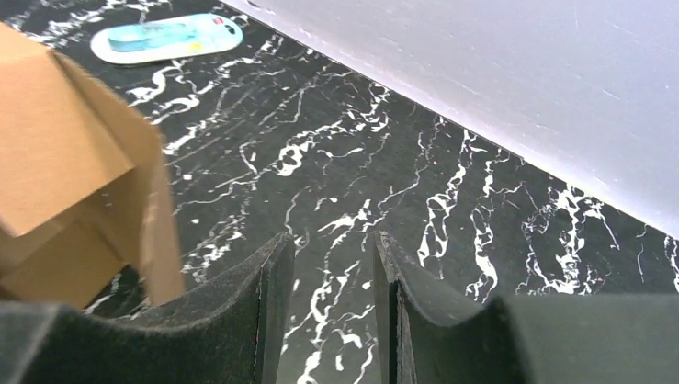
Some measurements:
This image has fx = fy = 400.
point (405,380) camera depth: 7.5cm
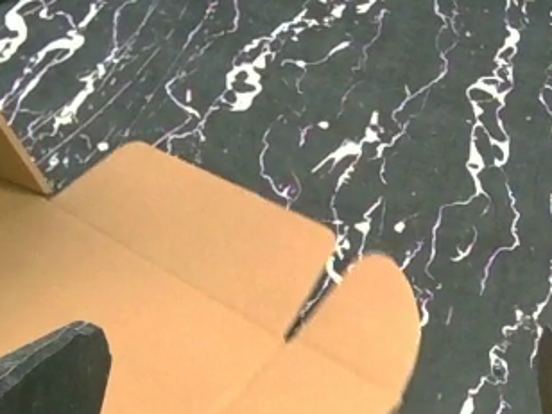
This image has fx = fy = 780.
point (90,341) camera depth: 14.6cm
